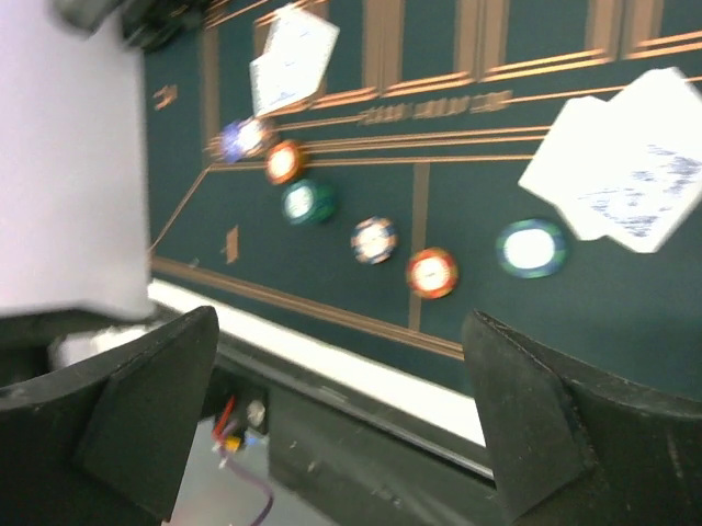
- Say which is more distant from the camera: pixel 51,43 or pixel 260,353.
- It's pixel 51,43.
- In this image, which is closer: pixel 168,481 or pixel 476,126?
- Going with pixel 168,481.
- Compute the depth of pixel 83,180 in camera coordinates. [cm] Roughly is fine.
- Maybe 71 cm.
- Estimate the camera's range to pixel 671,385. [cm] Roughly is fine.
- I'd say 25 cm.
- From pixel 51,43, how far is pixel 298,380? [cm] Roughly is fine.
- Around 63 cm.
